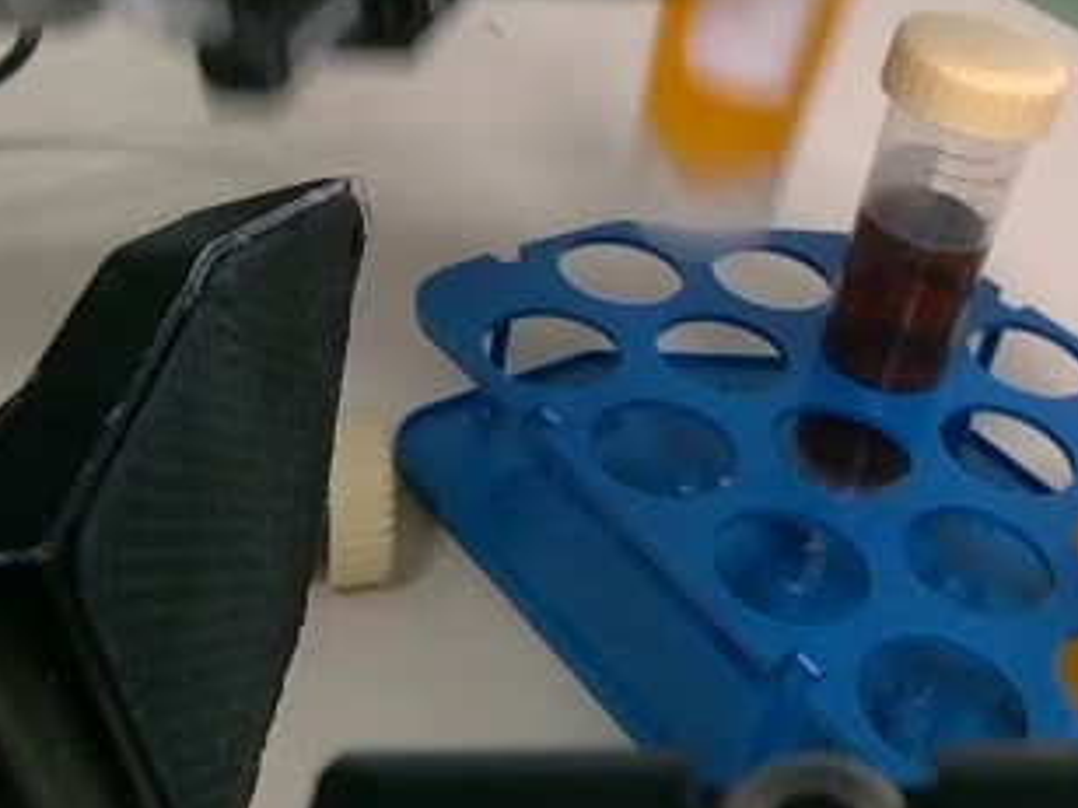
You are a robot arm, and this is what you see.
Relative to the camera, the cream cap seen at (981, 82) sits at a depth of 25 centimeters.
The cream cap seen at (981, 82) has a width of 3 centimeters.
